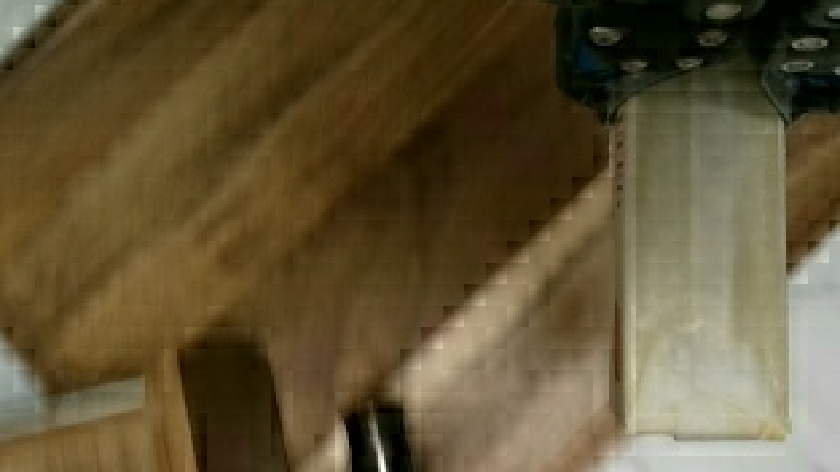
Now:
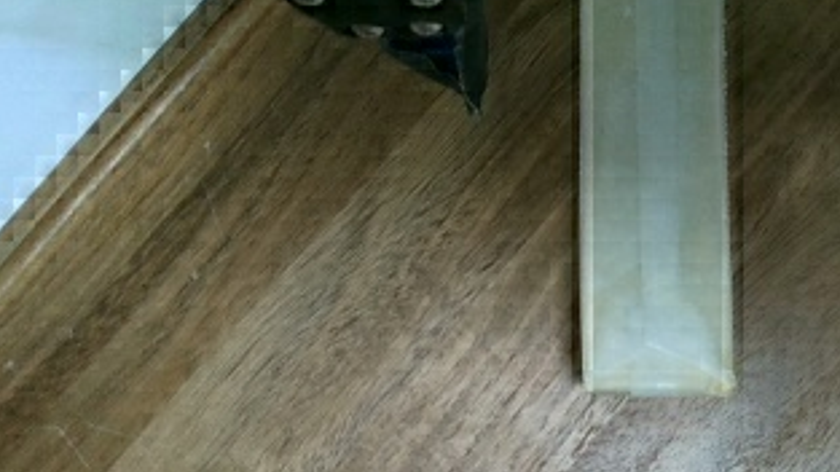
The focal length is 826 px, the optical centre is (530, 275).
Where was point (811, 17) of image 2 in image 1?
out of view
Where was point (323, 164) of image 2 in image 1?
out of view
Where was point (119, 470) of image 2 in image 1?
[211, 64]
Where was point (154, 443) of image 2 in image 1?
[233, 51]
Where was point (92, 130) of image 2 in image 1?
out of view
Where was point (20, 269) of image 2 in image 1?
out of view
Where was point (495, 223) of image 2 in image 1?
out of view
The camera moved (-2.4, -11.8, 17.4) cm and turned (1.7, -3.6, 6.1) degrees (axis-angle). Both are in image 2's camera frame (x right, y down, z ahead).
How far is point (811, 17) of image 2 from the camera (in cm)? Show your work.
In image 1: out of view, so can't triangulate
Depth ~ 20.9 cm
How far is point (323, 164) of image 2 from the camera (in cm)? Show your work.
In image 1: out of view, so can't triangulate
Depth ~ 21.5 cm
